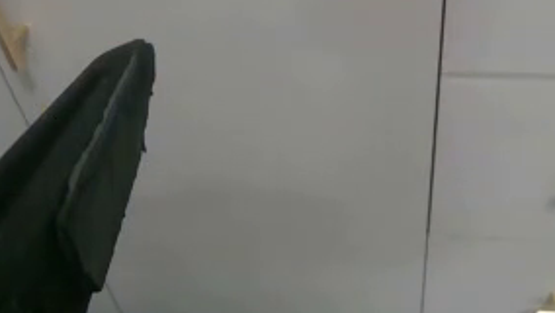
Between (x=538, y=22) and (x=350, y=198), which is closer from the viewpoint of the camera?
(x=538, y=22)

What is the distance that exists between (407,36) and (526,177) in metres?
0.19

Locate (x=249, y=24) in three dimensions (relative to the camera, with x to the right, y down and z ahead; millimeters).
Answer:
(-20, -99, 479)

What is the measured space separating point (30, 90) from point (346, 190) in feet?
0.95

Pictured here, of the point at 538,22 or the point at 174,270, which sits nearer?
the point at 538,22

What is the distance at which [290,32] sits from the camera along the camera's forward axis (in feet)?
1.56

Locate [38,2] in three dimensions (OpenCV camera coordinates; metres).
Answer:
(-0.181, -0.118, 0.500)

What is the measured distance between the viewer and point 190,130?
57.5 centimetres

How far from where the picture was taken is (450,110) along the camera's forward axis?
19.97 inches

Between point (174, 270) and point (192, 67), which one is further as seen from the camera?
point (174, 270)

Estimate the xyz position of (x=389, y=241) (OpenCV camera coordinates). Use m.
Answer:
(0.114, 0.084, 0.647)

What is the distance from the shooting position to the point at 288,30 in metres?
0.47

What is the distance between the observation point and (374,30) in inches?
18.17

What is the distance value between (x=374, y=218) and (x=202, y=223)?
177mm

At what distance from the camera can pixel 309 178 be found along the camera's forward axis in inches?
23.47

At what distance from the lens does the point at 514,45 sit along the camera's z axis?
451 millimetres

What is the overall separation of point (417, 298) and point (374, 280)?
5.7cm

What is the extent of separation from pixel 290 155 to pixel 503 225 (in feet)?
0.71

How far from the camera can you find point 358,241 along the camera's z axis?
65.5cm

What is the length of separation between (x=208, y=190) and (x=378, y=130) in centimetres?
18.7

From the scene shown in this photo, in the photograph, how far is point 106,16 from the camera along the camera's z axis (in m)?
0.50
